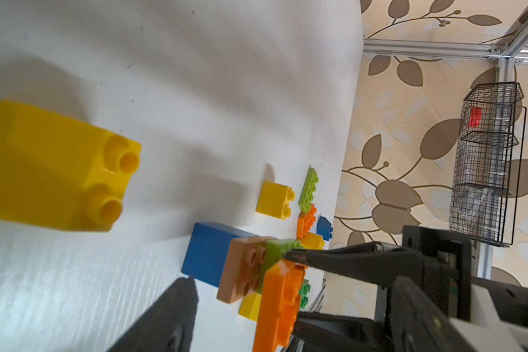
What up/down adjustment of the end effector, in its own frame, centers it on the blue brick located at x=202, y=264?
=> 6.2 centimetres down
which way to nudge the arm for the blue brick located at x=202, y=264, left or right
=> left
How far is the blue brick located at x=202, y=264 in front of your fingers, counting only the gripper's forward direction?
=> 6.2 centimetres
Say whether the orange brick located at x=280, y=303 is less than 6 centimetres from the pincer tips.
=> yes
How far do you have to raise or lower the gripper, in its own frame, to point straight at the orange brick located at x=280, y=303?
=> 3.9 centimetres down
